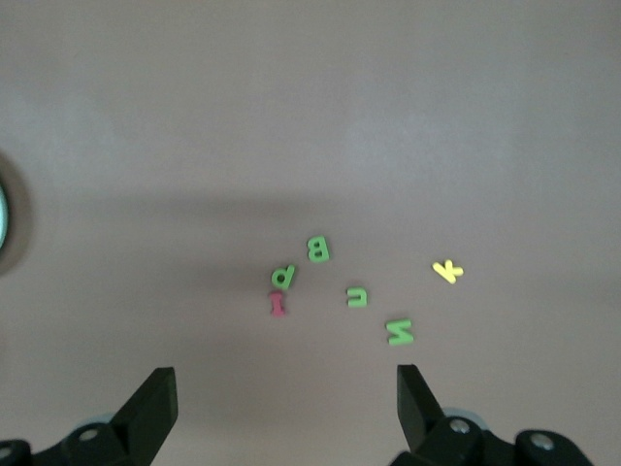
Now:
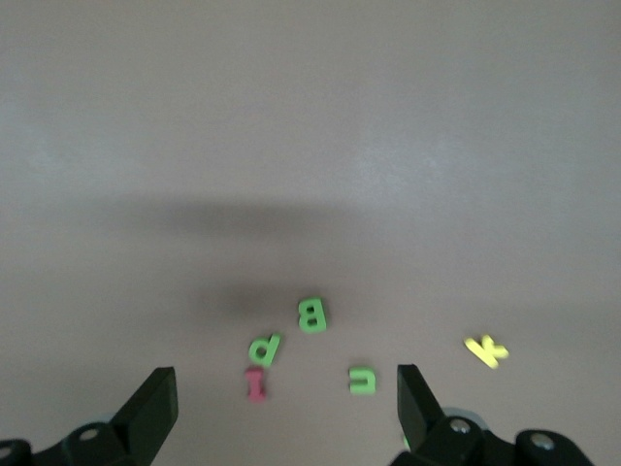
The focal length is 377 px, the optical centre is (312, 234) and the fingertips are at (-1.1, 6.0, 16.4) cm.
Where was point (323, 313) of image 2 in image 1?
[326, 247]
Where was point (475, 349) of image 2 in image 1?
[440, 270]
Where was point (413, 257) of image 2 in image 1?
[392, 203]
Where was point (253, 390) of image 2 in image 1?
[275, 308]
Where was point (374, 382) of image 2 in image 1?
[365, 298]
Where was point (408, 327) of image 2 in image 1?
[389, 256]
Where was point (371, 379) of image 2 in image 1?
[363, 295]
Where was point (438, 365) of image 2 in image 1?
[412, 283]
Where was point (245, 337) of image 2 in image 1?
[268, 268]
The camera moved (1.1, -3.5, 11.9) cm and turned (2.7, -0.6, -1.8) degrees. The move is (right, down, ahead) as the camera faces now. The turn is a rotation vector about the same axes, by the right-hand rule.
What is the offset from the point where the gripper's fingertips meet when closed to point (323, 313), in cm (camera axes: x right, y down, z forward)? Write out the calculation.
Same point in image 1: (326, 247)
Lens distortion: small
Corrected for the turn = (326, 247) rotated by (-2.7, 0.6, 1.8) degrees = (329, 265)
Shift in y = 265 − 313 = -48 px
Pixels from centre = 265 − 234 = 31 px
Depth = (focal length × move down − pixels from centre × move ahead) ÷ shift = (377 × (-3.5) − 31 × 11.9) ÷ (-48) = (-1319.5 − 368.9) ÷ (-48) = -1688.4 ÷ (-48) = 35.2 cm
Right of the camera = (x − centre x) × depth ÷ focal length = (323 − 312) × 35.2 ÷ 377 = 1.0 cm
Down from the camera = (y − centre y) × depth ÷ focal length = (313 − 234) × 35.2 ÷ 377 = 7.4 cm
Offset = (right, down, depth) − fingertips = (1.0, 7.4, 35.2) − (-1.1, 6.0, 16.4) = (2.1, 1.4, 18.8) cm
Is that point where the fingertips would close? no
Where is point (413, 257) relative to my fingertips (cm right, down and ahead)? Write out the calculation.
Same point in image 1: (392, 203)
Lens distortion: small
Corrected for the turn = (392, 203) rotated by (-2.7, 0.6, 1.8) degrees = (397, 223)
Shift in y = 223 − 257 = -34 px
Pixels from centre = 223 − 234 = -11 px
Depth = (focal length × move down − pixels from centre × move ahead) ÷ shift = (377 × (-3.5) − (-11) × 11.9) ÷ (-34) = (-1319.5 − (-130.9)) ÷ (-34) = -1188.6 ÷ (-34) = 35.0 cm
Right of the camera = (x − centre x) × depth ÷ focal length = (413 − 312) × 35.0 ÷ 377 = 9.4 cm
Down from the camera = (y − centre y) × depth ÷ focal length = (257 − 234) × 35.0 ÷ 377 = 2.1 cm
Offset = (right, down, depth) − fingertips = (9.4, 2.1, 35.0) − (-1.1, 6.0, 16.4) = (10.5, -3.9, 18.6) cm
Is that point where the fingertips would close? no
